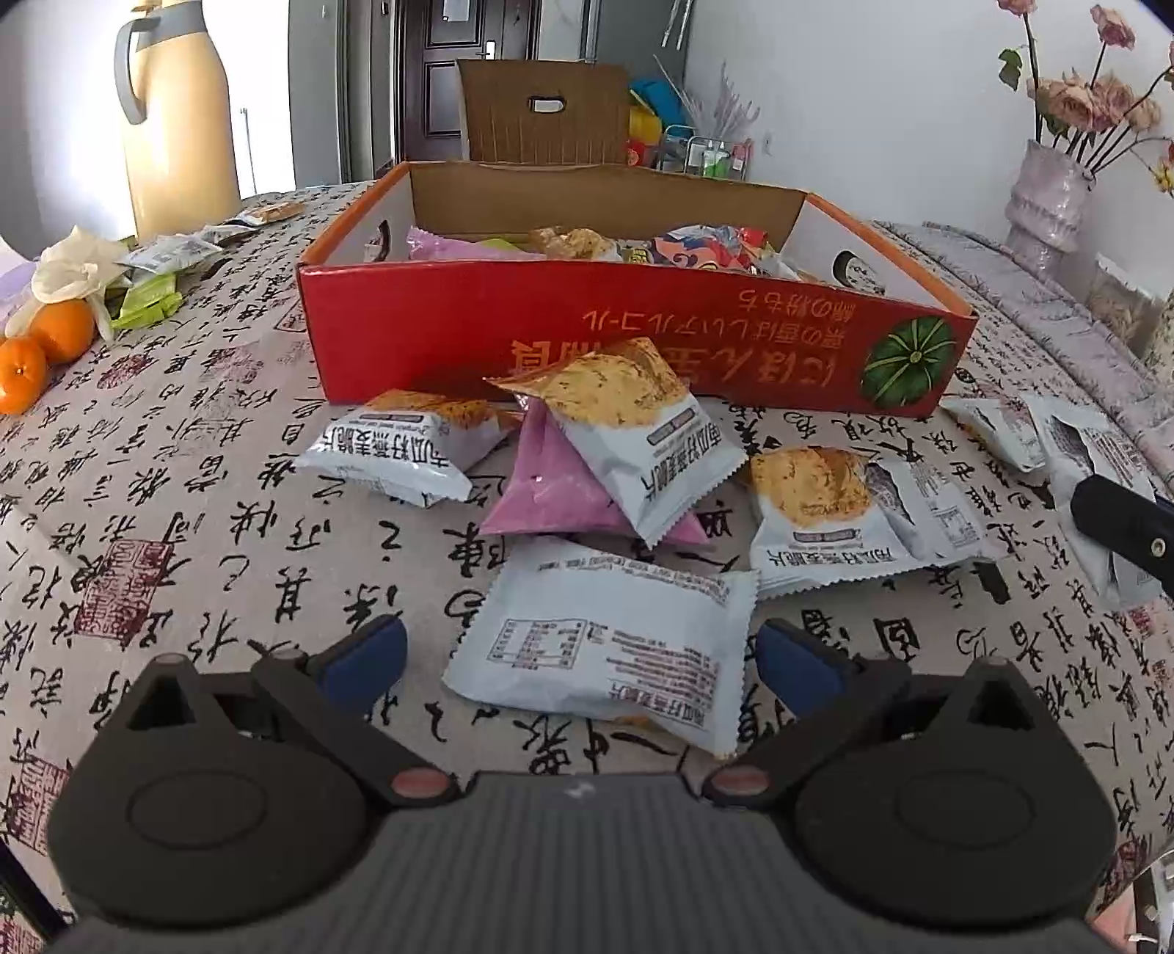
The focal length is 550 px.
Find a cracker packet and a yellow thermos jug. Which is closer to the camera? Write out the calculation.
Cracker packet: at (580, 630), depth ≈ 14.9 cm
Yellow thermos jug: at (193, 180), depth ≈ 41.7 cm
Depths: 14.9 < 41.7
Closer: cracker packet
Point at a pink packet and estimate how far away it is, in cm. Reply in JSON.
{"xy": [552, 492], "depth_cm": 17.8}
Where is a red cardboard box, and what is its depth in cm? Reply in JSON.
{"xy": [389, 323], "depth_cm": 20.8}
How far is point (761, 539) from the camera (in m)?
0.176
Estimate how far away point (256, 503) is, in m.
0.190
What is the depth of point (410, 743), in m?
0.133
